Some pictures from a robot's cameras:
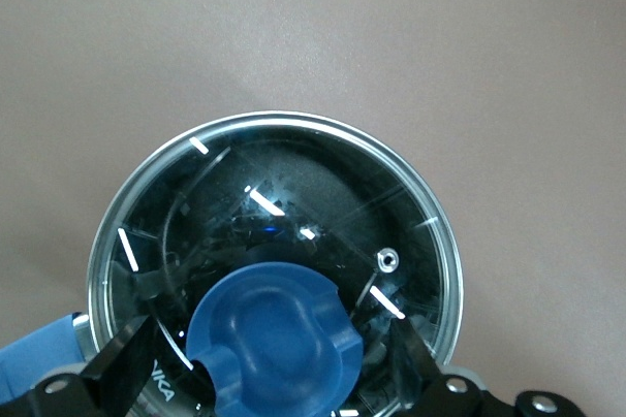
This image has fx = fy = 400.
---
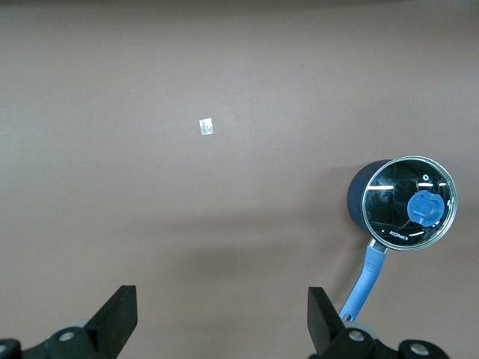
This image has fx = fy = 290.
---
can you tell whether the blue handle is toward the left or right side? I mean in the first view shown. left
